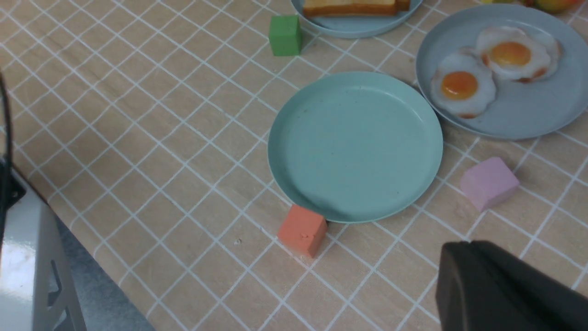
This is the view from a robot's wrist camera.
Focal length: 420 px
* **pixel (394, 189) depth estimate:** 43.6 cm
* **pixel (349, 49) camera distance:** 53.2 cm
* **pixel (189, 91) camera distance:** 54.0 cm
